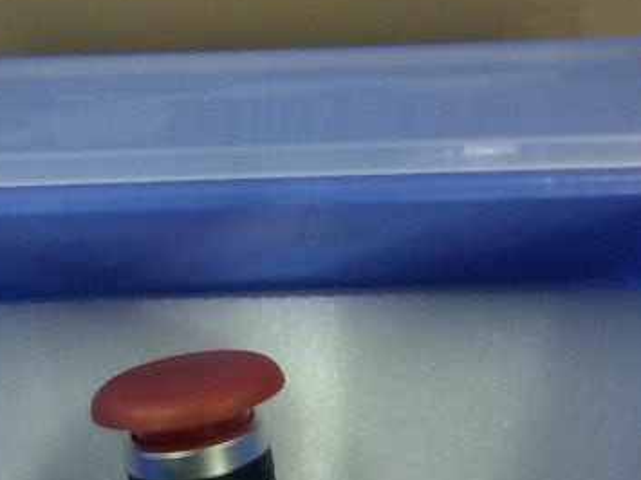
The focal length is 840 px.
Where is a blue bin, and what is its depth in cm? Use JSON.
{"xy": [575, 172], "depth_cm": 14.8}
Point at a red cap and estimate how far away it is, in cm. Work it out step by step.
Location: (190, 399)
Endpoints: (95, 419), (283, 384)
Apparent span = √((283 - 95)² + (419 - 384)²) = 191 px
Real span ≈ 3.7 cm
Depth = focal length × real span / apparent span = 840 × 3.7 / 191 = 16.3 cm
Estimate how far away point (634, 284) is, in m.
0.188
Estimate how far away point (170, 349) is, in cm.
18.9
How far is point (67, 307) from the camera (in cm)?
18.9
